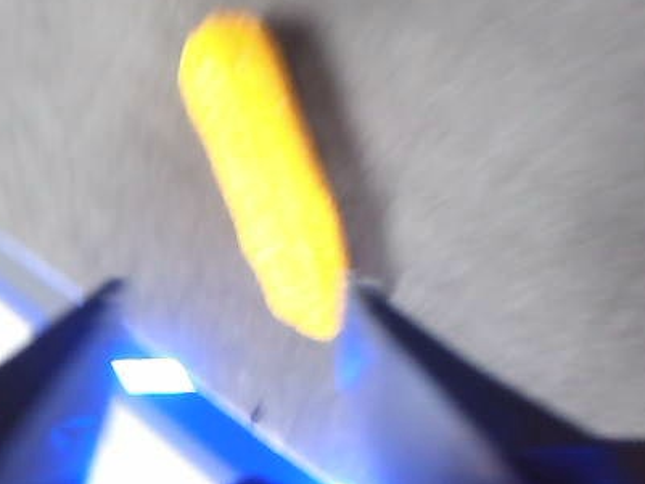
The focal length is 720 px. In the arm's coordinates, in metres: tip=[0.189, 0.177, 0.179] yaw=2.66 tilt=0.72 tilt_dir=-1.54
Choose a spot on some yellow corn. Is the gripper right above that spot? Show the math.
Yellow corn: at (234, 73)
Where the gripper would land: (421, 335)
Offset right in the image ≈ -0.062 m
Offset up in the image ≈ 0.100 m
Image right, in the arm's axes = (cos(yaw), sin(yaw)) = (cos(2.66), sin(2.66)) = (-0.886, 0.463)
Image up, in the arm's axes = (-sin(yaw), cos(yaw)) = (-0.463, -0.886)
Move = offset right × image right + offset up × image up = -0.062 × (-0.886, 0.463) + 0.100 × (-0.463, -0.886) = (0.009, -0.117) m
New position = tip + move = (0.189, 0.177) + (0.009, -0.117) = (0.198, 0.060) m
Length of the move = √(0.009² + (-0.117)²) = 0.117 m
Lined up (within 0.02 m)? 0.117 ≥ 0.02, so no
